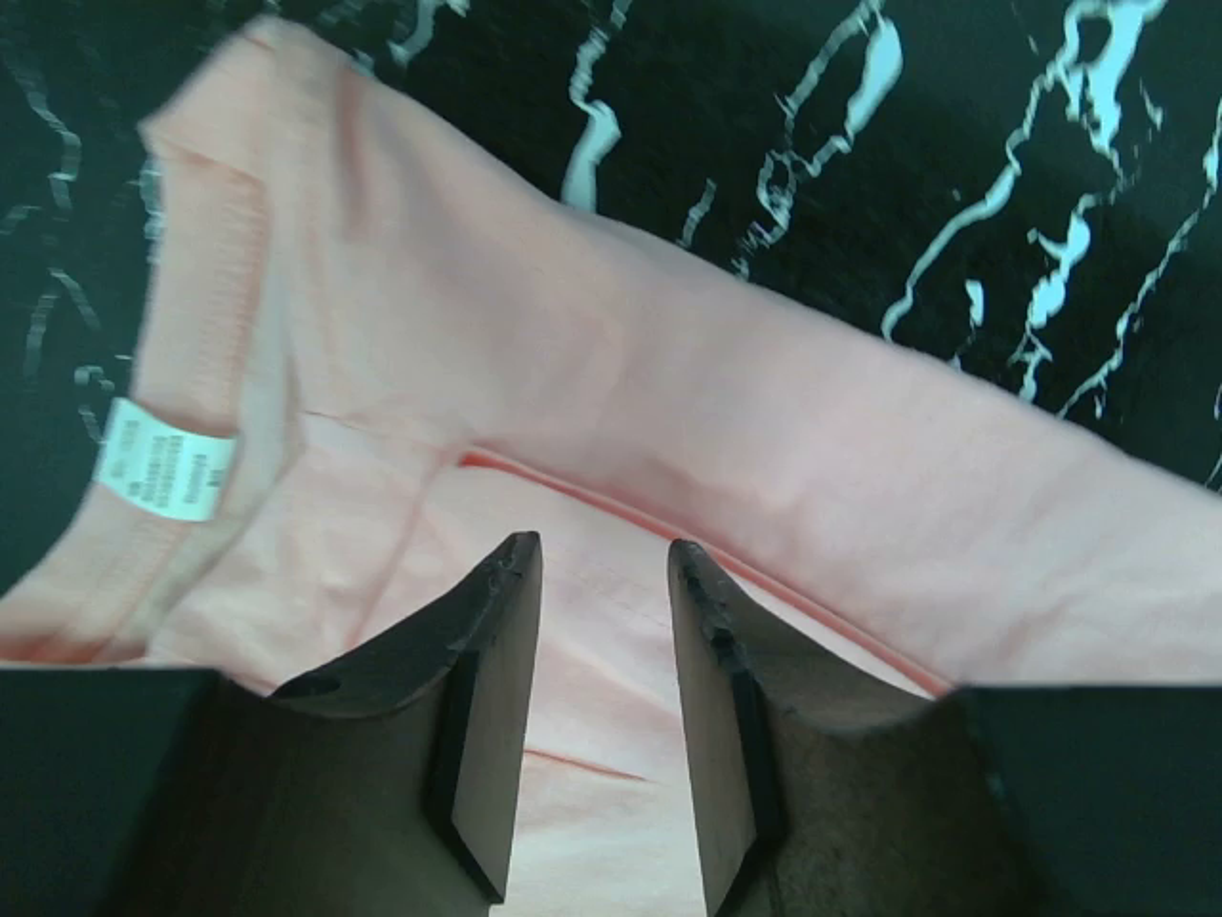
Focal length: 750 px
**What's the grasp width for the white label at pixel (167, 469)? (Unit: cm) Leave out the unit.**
3.3

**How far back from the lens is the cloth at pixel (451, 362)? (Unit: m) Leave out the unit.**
0.191

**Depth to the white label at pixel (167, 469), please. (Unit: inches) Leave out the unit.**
7.9

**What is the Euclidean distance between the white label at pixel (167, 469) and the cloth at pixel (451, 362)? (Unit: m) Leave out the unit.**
0.085

